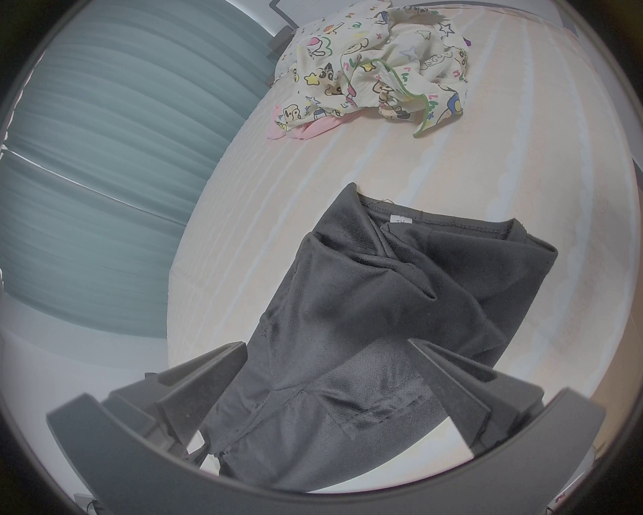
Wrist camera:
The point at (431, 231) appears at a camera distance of 113 millimetres.
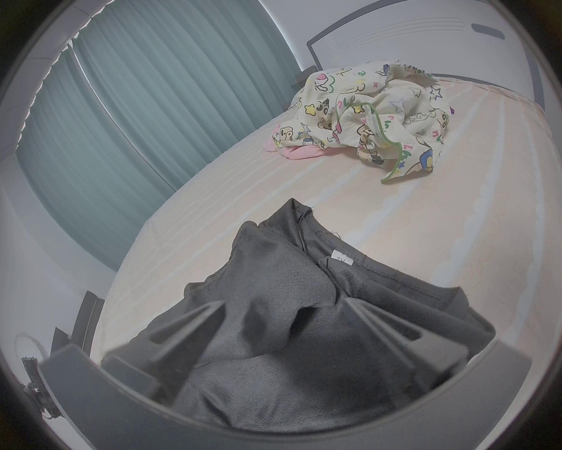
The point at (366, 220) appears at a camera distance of 139 millimetres.
